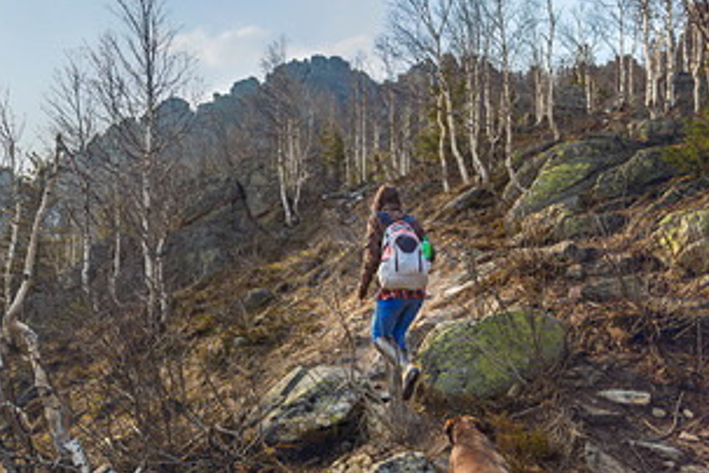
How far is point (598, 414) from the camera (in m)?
3.336
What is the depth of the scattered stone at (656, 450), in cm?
294.7
